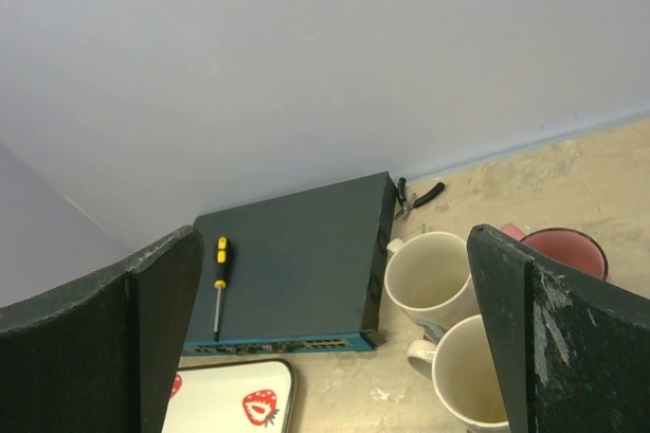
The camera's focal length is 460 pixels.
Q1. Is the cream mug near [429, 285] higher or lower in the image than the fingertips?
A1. Lower.

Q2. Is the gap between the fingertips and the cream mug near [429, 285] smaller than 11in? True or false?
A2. False.

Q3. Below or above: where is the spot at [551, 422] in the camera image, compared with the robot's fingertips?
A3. Below.

